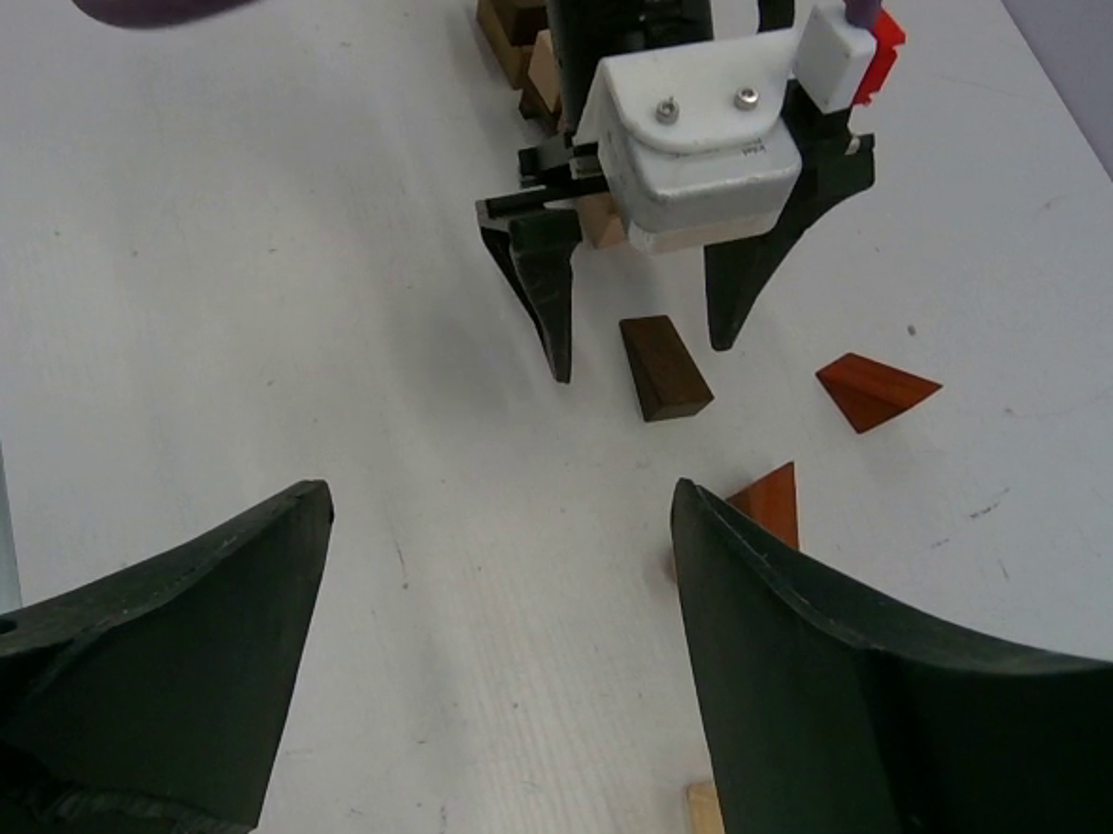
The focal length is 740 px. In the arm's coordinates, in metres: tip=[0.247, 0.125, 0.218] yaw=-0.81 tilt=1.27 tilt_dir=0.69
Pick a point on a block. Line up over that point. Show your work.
Block: at (872, 391)
Spot straight below the gripper: (420, 616)
Gap right in the picture ≈ 0.228 m
Gap up in the picture ≈ 0.119 m
Picture right, in the arm's axes = (cos(yaw), sin(yaw)) = (cos(-0.81), sin(-0.81)) = (0.689, -0.724)
Picture up, in the arm's axes = (-sin(yaw), cos(yaw)) = (0.724, 0.689)
Move = gap right * picture right + gap up * picture up = 0.228 * (0.689, -0.724) + 0.119 * (0.724, 0.689) = (0.243, -0.083) m
New position = tip + move = (0.247, 0.125) + (0.243, -0.083) = (0.490, 0.042) m
Distance to move = sqrt(0.243^2 + (-0.083)^2) = 0.257 m
Lined up already (within 0.02 m)? 0.257 >= 0.02, so no
